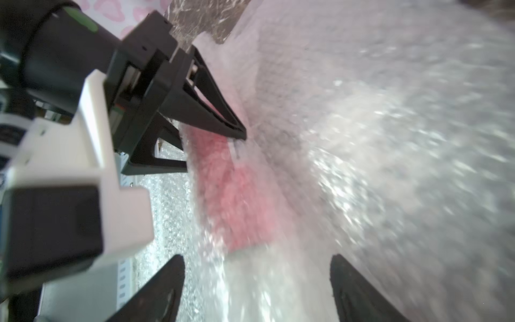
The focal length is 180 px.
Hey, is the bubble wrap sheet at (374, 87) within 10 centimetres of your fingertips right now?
no
